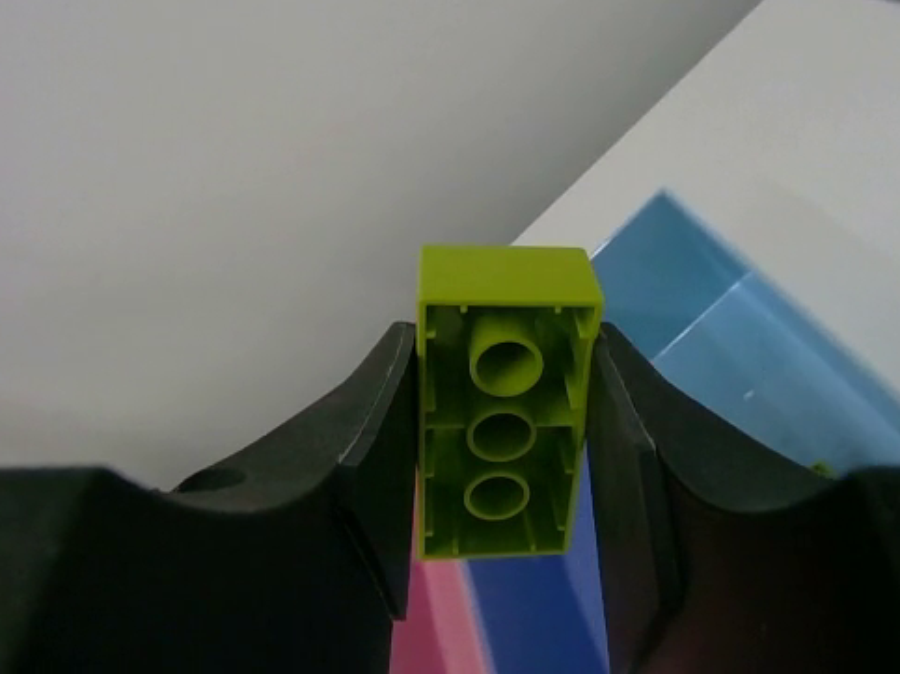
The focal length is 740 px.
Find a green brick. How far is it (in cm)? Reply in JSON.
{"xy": [507, 311], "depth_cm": 12.8}
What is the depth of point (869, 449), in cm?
25.8
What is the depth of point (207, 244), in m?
0.571
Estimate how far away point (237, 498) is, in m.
0.065
